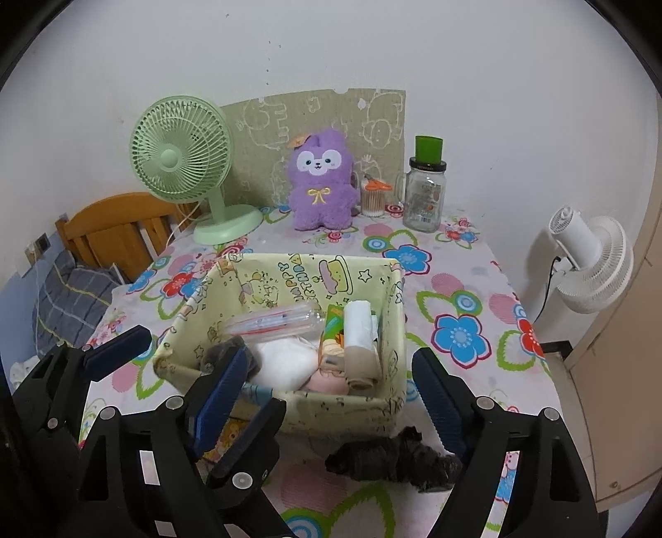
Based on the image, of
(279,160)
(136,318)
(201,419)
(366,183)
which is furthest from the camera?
(279,160)

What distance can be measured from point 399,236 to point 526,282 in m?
0.590

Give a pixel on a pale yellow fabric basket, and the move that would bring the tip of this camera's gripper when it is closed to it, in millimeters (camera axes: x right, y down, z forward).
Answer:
[199,306], offset (-130, -13, 100)

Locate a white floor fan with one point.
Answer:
[592,265]

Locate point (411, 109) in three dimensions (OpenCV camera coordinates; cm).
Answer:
(18.1, -38.2, 44.5)

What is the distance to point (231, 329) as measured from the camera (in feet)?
0.814

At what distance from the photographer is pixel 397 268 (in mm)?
236

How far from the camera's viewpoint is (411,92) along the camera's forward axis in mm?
417

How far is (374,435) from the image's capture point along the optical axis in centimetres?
17.5

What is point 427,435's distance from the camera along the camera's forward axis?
0.198 metres

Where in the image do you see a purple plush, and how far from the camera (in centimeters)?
(321, 182), 46.7 centimeters

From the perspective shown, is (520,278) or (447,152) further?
(520,278)

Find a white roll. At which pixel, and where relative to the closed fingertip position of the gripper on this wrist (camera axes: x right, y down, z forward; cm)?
[358, 323], offset (2.6, 0.0, 10.3)

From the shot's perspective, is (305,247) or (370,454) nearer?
(370,454)

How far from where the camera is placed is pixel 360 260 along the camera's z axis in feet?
0.824

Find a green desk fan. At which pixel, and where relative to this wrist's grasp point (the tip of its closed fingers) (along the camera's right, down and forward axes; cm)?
(182, 153), offset (-24.8, -25.6, 20.9)

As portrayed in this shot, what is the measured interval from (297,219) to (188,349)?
358mm

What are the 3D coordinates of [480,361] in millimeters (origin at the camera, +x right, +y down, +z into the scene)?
(178, 92, 251)

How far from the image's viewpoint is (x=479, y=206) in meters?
0.561

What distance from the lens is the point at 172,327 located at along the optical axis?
194mm

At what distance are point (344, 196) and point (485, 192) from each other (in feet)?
1.249

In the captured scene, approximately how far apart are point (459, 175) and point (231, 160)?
50.9cm
